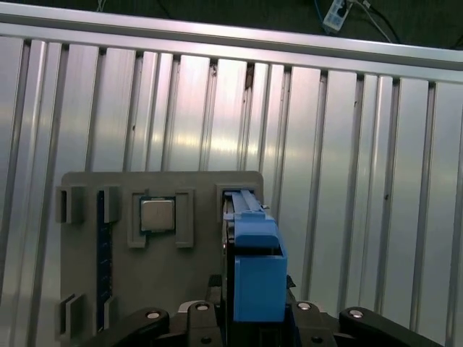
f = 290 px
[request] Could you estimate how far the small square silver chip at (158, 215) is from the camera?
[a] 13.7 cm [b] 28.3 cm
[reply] [b]
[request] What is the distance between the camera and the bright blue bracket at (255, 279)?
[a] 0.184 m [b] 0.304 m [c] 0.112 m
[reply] [c]
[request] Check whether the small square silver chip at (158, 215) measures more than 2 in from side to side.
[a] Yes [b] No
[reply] [b]
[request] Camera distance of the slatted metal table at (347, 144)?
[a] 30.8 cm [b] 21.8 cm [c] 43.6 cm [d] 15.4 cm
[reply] [a]
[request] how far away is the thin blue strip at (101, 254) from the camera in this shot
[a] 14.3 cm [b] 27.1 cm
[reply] [b]
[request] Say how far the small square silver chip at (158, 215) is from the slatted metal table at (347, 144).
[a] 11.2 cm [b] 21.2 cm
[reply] [b]
